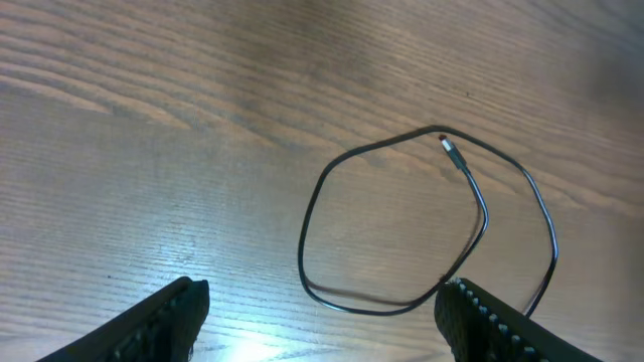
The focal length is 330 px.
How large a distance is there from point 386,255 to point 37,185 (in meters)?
0.300

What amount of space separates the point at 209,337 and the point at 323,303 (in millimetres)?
104

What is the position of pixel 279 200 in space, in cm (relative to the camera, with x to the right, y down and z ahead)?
(-4.0, 1.7, 29.4)

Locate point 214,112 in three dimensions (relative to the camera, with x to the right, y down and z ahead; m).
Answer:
(-0.093, -0.059, 0.277)

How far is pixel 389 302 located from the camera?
32.7 cm

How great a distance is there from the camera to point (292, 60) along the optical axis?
0.954ft

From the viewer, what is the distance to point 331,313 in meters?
0.312

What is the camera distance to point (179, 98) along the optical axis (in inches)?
10.59

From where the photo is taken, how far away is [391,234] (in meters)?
0.324

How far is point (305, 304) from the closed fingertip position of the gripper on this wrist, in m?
0.226

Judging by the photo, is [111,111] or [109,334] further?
[111,111]

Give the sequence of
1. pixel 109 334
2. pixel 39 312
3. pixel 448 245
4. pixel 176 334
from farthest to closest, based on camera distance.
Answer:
pixel 448 245 > pixel 39 312 > pixel 176 334 > pixel 109 334

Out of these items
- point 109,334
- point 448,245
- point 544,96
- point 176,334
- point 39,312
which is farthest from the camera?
point 544,96

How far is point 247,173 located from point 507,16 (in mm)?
319

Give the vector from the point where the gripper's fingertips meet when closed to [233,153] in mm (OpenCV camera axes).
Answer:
(-77, -58, 187)

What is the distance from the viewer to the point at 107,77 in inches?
10.04

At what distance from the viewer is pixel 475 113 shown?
341mm

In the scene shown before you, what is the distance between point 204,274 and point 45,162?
149mm

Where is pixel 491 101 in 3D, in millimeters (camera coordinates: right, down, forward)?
(178, -85, 345)

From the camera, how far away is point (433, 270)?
0.338 m

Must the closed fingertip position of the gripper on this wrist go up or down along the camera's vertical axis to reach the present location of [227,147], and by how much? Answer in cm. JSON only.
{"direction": "up", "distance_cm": 6.3}

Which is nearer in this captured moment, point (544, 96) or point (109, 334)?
point (109, 334)

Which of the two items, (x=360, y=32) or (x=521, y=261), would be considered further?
(x=521, y=261)

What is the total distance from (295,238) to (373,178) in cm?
9.4

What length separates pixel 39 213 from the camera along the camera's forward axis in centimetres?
24.8

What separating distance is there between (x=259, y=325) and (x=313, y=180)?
140mm

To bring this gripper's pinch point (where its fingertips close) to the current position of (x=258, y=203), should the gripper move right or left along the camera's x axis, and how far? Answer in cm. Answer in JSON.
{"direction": "left", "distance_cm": 5.7}
